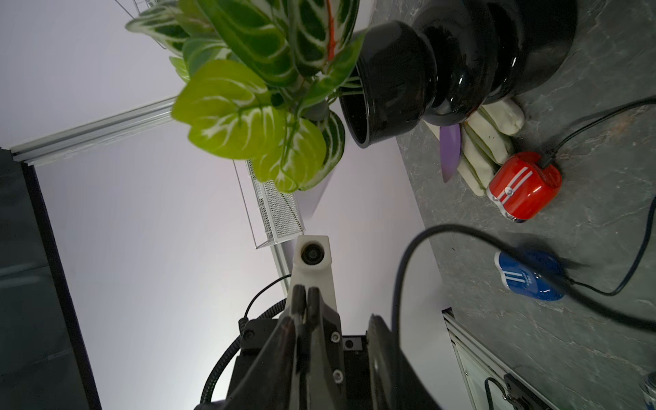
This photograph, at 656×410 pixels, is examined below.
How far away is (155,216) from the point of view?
24.23 inches

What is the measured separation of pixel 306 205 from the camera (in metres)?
0.627

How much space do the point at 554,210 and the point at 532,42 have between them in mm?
162

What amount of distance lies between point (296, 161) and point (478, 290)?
1.522 feet

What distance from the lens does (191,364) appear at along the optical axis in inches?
23.84

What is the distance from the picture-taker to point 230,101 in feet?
0.285

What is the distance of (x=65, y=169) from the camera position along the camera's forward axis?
61.1 centimetres

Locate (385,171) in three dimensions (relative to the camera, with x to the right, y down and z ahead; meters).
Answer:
(0.154, -0.072, 0.627)

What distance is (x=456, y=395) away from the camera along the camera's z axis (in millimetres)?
622

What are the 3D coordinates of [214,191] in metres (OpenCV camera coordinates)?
(-0.313, -0.021, 0.622)

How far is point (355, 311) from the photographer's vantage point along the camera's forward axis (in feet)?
2.023

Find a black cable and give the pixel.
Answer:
[398, 305]

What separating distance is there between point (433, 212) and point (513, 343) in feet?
0.809

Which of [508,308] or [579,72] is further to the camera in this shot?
[508,308]

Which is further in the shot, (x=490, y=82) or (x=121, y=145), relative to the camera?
(x=121, y=145)

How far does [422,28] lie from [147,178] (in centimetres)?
71.3

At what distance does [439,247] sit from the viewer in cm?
53.0

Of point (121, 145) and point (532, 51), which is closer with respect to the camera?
point (532, 51)
